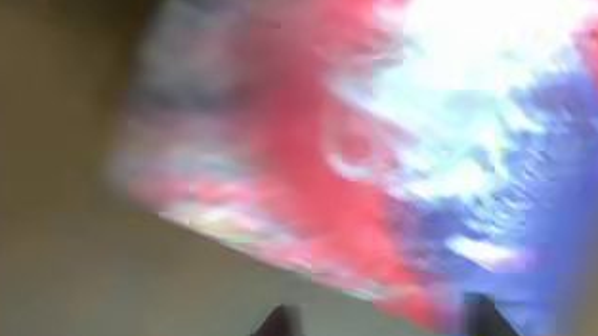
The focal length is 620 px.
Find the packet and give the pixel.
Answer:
[428,111]

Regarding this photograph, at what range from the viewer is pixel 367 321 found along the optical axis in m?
0.22

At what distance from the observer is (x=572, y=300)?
0.745 ft

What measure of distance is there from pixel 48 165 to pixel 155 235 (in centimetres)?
4.0

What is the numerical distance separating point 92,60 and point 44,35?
16 millimetres

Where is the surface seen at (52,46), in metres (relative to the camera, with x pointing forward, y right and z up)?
(0.199, -0.076, 0.038)

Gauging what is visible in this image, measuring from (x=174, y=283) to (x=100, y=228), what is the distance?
3.0 centimetres

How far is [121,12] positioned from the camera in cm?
19.9

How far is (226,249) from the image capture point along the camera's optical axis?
8.33 inches

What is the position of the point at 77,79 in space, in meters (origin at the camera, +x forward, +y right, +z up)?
(0.201, -0.069, 0.028)

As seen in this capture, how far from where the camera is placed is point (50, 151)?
0.20 meters

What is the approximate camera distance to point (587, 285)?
0.23 metres

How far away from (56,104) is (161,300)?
7.1cm

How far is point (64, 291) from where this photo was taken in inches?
8.20

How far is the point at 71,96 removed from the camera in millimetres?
201
